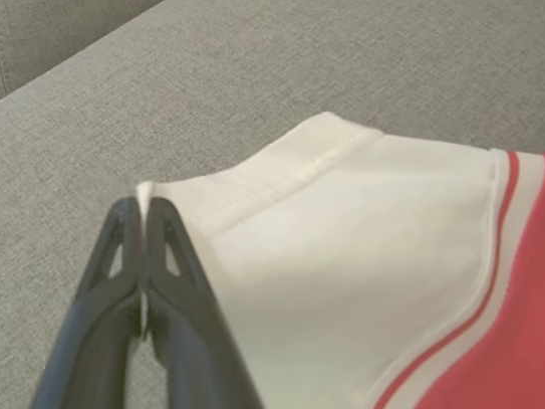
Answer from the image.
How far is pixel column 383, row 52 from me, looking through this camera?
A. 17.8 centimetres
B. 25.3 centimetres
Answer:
B
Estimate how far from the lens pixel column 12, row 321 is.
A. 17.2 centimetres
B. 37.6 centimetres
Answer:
A
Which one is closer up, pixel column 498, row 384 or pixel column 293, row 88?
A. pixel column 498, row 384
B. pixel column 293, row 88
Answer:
A
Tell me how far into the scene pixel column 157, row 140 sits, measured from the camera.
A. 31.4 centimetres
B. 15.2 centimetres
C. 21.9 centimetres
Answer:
C
